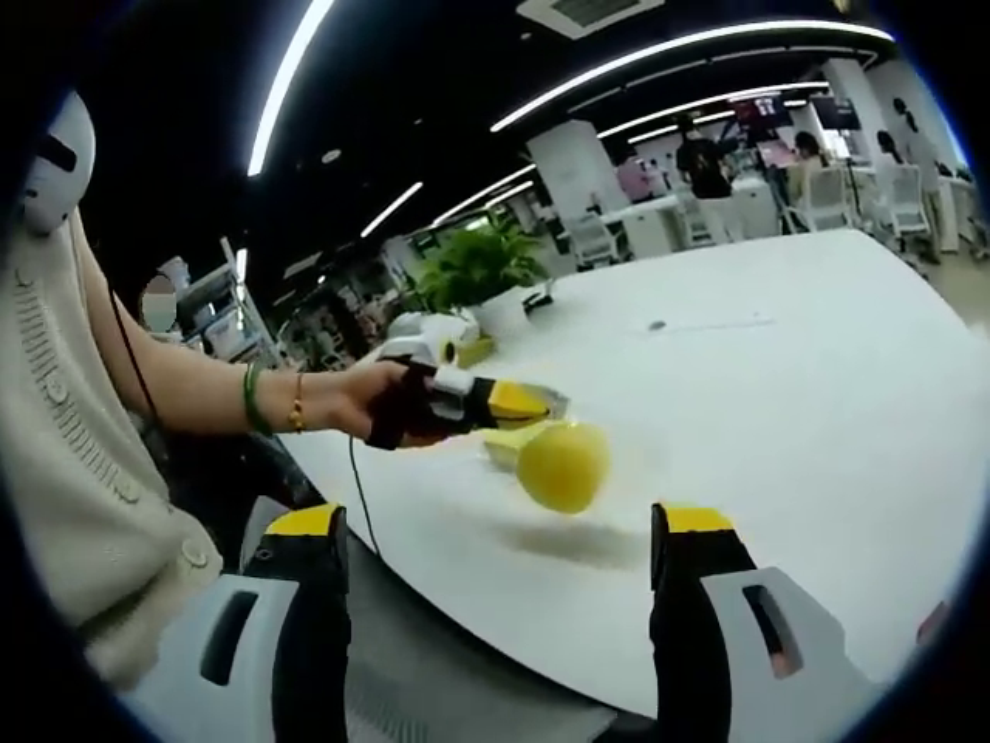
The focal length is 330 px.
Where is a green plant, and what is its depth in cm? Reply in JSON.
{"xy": [483, 262], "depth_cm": 81.3}
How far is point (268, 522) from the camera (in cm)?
29.1
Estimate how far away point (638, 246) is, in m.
2.875
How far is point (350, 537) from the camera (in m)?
0.424
